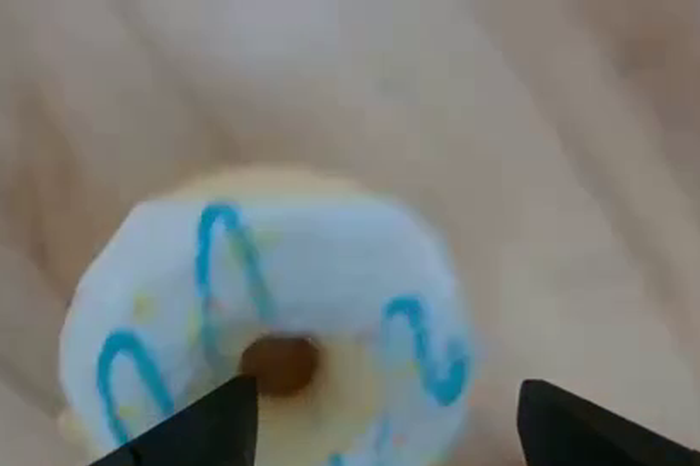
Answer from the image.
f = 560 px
| alignment offset from the gripper's centerline to the white donut located at 270,415 | left: 25 millimetres, down: 8 millimetres |
| fingers to the white donut located at 270,415 forward along the tool axis | 7 millimetres |
